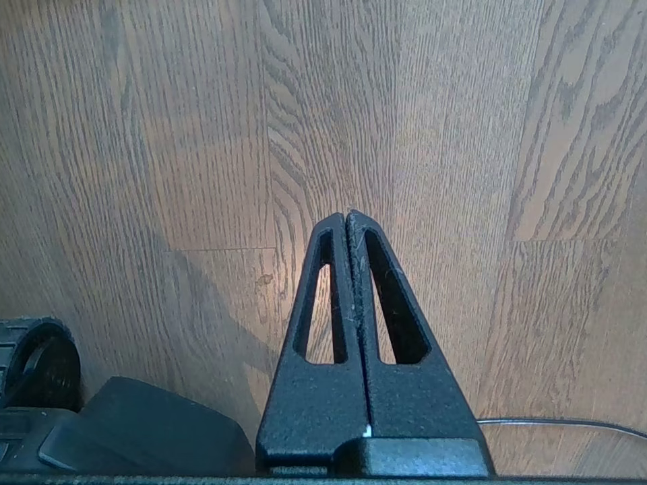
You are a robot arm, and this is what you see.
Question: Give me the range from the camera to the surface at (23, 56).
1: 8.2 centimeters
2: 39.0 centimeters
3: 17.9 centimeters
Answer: 2

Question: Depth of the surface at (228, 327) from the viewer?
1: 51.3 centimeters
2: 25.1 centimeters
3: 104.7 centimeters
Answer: 1

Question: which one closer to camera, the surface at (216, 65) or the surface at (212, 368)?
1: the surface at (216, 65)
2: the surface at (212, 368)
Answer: 1

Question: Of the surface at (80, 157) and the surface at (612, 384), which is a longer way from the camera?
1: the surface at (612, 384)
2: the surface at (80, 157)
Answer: 1

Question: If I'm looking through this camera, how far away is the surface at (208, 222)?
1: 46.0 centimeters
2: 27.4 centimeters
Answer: 1

